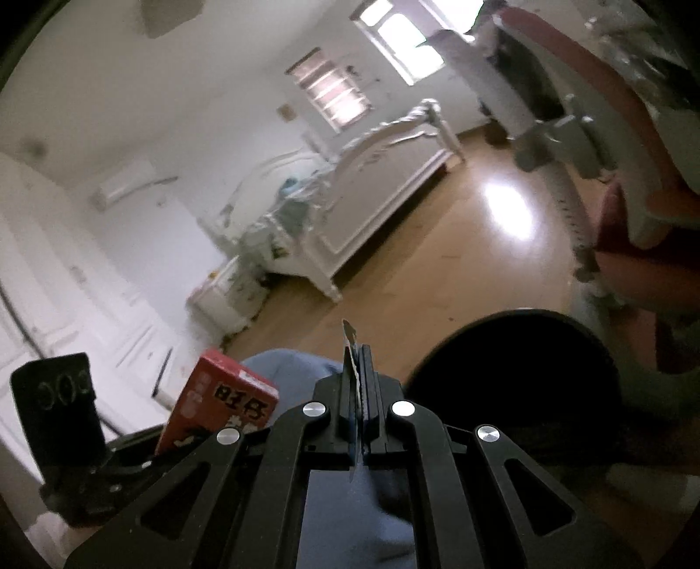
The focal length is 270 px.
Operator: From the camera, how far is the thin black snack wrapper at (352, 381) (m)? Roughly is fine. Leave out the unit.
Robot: 0.10
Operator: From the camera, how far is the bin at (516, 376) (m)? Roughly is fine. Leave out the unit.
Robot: 0.33
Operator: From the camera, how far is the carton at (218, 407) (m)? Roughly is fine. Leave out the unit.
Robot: 0.12
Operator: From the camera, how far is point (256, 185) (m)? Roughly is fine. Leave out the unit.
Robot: 3.24
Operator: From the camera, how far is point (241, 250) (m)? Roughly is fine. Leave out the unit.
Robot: 3.15
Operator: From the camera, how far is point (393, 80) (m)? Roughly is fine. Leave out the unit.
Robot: 2.85
